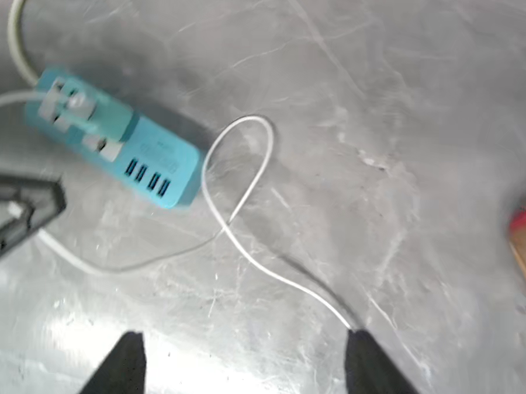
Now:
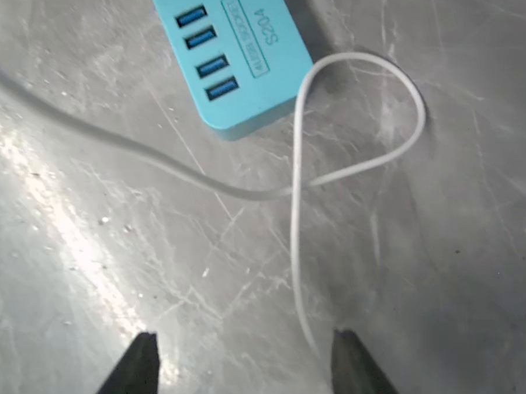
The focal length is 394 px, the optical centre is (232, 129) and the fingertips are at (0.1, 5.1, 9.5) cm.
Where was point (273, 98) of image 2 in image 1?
[188, 175]
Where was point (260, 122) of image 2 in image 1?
[193, 188]
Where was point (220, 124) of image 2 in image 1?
[173, 203]
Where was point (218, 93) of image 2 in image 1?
[163, 190]
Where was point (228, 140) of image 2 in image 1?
[187, 206]
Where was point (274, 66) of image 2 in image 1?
[179, 161]
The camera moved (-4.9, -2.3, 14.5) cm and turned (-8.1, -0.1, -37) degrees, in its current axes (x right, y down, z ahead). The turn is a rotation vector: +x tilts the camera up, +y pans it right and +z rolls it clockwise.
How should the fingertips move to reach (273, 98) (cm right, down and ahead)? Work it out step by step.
Match in image 1: (188, 175)
Lens distortion: small
With the camera's turn undone = (188, 175) rotated by (8.1, 0.1, 37) degrees = (187, 87)
Shift in x = 187 − 273 = -86 px
Pixels from centre = 187 − 232 = -45 px
Depth = (focal length × move right − pixels from centre × move ahead) / shift = (394 × (-4.9) − (-45) × 14.5) / (-86) = (-1930.6 − (-652.5)) / (-86) = -1278.1 / (-86) = 14.9 cm
Right of the camera = (x − centre x) × depth / focal length = (273 − 232) × 14.9 / 394 = 1.6 cm
Down from the camera = (y − centre y) × depth / focal length = (98 − 129) × 14.9 / 394 = -1.2 cm
Offset = (right, down, depth) − fingertips = (1.6, -1.2, 14.9) − (0.1, 5.1, 9.5) = (1.5, -6.3, 5.4) cm
Between the fingers? no
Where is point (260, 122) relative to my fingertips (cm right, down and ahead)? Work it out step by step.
Match in image 1: (193, 188)
Lens distortion: small
With the camera's turn undone = (193, 188) rotated by (8.1, 0.1, 37) degrees = (184, 101)
Shift in x = 184 − 260 = -76 px
Pixels from centre = 184 − 232 = -48 px
Depth = (focal length × move right − pixels from centre × move ahead) / shift = (394 × (-4.9) − (-48) × 14.5) / (-76) = (-1930.6 − (-696)) / (-76) = -1234.6 / (-76) = 16.2 cm
Right of the camera = (x − centre x) × depth / focal length = (260 − 232) × 16.2 / 394 = 1.2 cm
Down from the camera = (y − centre y) × depth / focal length = (122 − 129) × 16.2 / 394 = -0.3 cm
Offset = (right, down, depth) − fingertips = (1.2, -0.3, 16.2) − (0.1, 5.1, 9.5) = (1.1, -5.4, 6.7) cm
Between the fingers? no
